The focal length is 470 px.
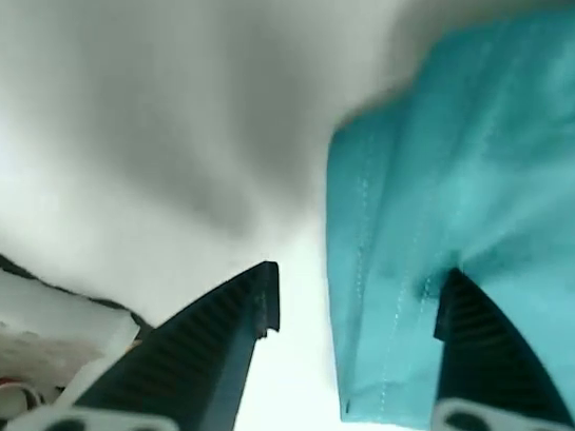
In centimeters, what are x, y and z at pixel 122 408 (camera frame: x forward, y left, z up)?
(8.3, 2.8, -3.3)

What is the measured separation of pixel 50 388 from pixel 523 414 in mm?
155

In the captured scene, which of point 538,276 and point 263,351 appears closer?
point 538,276

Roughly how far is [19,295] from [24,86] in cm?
7.1

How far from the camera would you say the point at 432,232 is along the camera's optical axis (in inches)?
4.42

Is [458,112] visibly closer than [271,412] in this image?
Yes

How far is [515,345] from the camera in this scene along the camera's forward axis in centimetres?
9.2

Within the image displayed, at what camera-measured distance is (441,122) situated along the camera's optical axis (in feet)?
0.317

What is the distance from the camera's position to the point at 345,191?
111 mm

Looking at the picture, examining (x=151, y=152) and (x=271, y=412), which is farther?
(x=271, y=412)

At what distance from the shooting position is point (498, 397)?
0.080 m

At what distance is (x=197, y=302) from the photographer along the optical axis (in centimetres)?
11.2

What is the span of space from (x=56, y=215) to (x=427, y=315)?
0.356ft

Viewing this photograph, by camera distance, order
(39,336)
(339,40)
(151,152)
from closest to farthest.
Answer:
(339,40) < (151,152) < (39,336)

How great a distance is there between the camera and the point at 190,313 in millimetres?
108

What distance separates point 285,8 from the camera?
91mm

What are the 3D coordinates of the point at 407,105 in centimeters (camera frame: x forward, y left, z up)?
(9.6, -2.5, 2.2)

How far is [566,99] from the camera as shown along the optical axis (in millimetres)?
88

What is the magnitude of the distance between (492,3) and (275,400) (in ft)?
0.460

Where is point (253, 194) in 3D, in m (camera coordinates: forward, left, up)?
(0.119, 0.008, 0.005)

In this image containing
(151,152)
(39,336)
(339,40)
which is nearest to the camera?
(339,40)

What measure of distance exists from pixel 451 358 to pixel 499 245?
3.5 centimetres

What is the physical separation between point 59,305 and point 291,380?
78 mm
